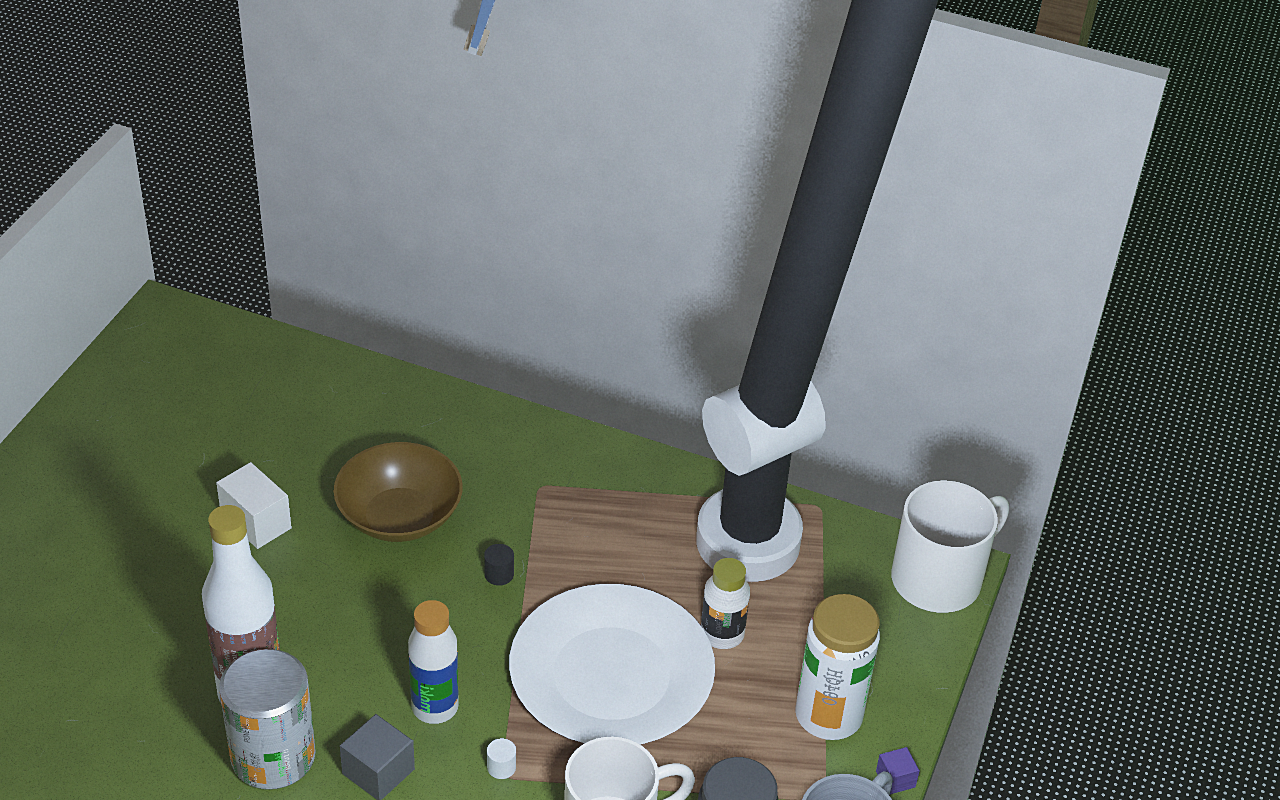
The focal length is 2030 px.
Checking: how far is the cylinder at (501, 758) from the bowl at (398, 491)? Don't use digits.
Thirty-six centimetres
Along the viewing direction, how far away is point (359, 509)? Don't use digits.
Two hundred centimetres
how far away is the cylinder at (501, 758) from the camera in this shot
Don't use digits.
One hundred seventy-seven centimetres
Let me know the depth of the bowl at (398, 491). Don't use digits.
Two hundred two centimetres
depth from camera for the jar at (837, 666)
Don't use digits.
One hundred seventy-five centimetres
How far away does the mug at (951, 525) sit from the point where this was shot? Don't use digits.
One hundred ninety-nine centimetres
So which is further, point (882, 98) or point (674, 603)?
Point (674, 603)
